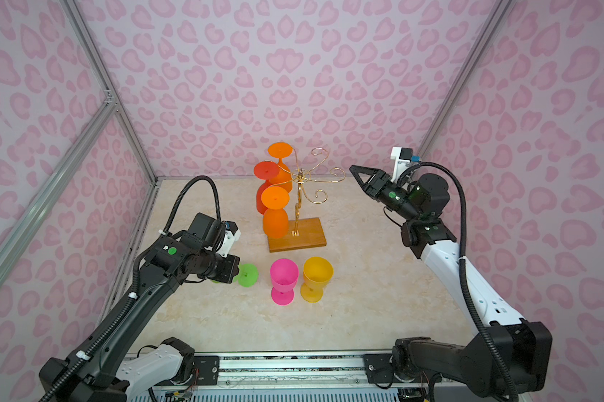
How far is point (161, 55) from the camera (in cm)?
86.6
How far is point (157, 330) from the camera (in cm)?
82.4
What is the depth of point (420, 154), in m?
1.149
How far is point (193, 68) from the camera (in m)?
0.896
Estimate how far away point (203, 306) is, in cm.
86.9
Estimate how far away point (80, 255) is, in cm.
81.7
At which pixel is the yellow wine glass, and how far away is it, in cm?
(317, 273), 82.9 cm
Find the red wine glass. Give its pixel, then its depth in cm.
(267, 171), 77.8 cm
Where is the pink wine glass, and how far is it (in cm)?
(284, 272), 82.0 cm
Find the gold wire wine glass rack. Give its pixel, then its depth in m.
(301, 177), 0.788 m
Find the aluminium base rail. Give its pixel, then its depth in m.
(324, 374), 0.745 m
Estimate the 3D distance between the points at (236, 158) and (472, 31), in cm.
90.1
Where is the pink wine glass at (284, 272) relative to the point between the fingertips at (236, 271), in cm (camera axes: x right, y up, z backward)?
13.4, -2.6, -8.8
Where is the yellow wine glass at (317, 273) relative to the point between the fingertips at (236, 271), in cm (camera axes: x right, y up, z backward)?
23.7, -3.1, -9.7
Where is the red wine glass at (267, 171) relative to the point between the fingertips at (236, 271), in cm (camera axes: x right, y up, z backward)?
8.3, 27.8, -4.6
